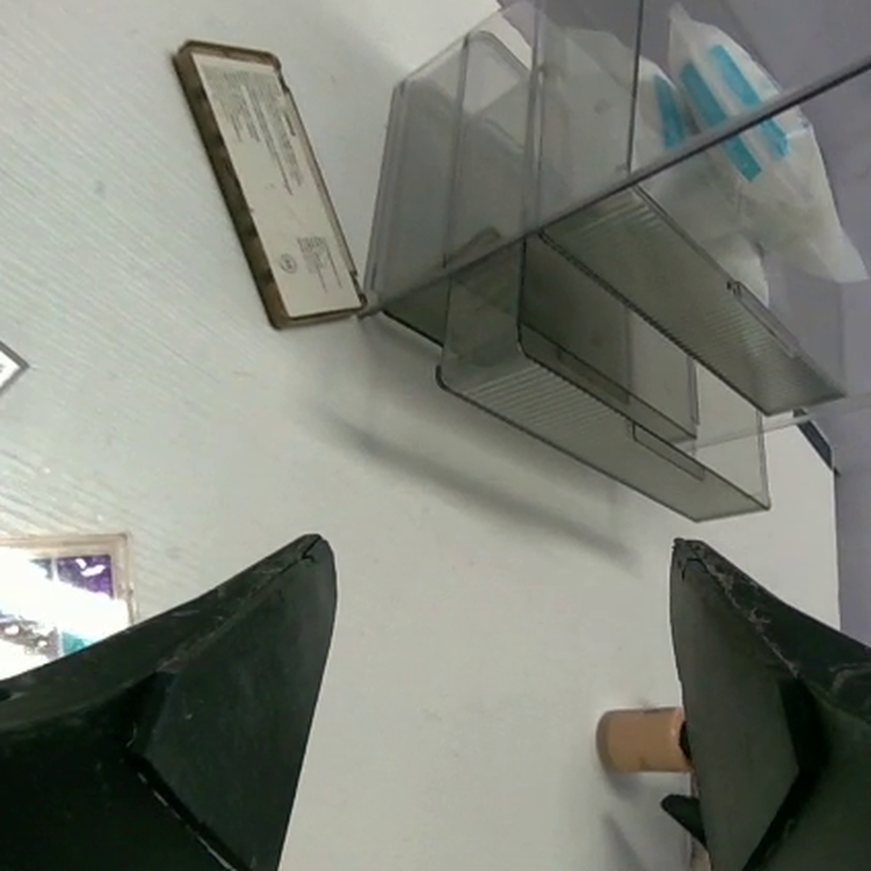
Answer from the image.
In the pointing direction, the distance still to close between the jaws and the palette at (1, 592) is 5cm.
